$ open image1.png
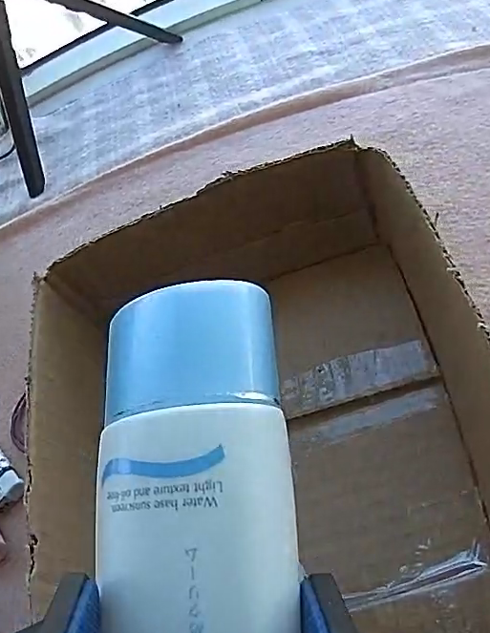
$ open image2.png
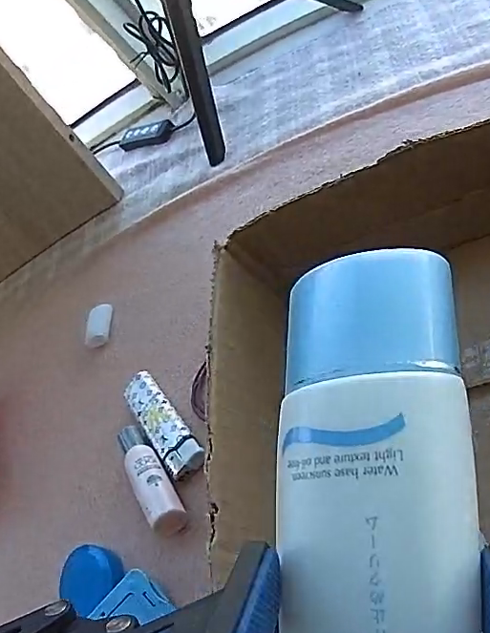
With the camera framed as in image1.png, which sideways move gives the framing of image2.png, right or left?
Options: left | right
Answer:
left
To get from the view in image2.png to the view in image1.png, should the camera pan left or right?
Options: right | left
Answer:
right
